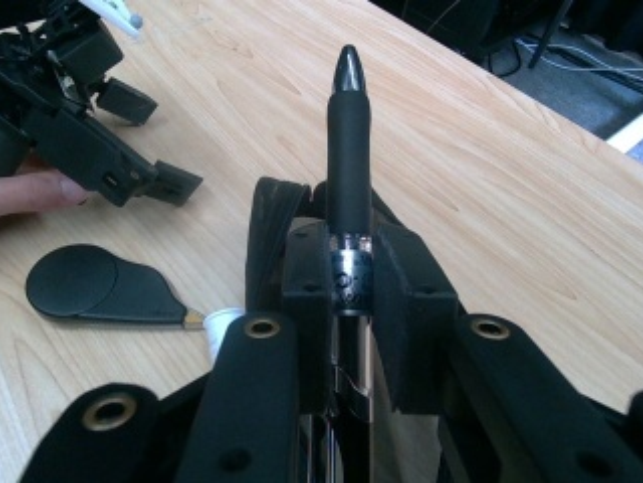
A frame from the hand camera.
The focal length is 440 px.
Quick one: depth of the black teardrop-shaped fob? (Unit: mm)
241 mm

How long would the black teardrop-shaped fob be if I held it up to a ruler? (Unit: mm)
76 mm

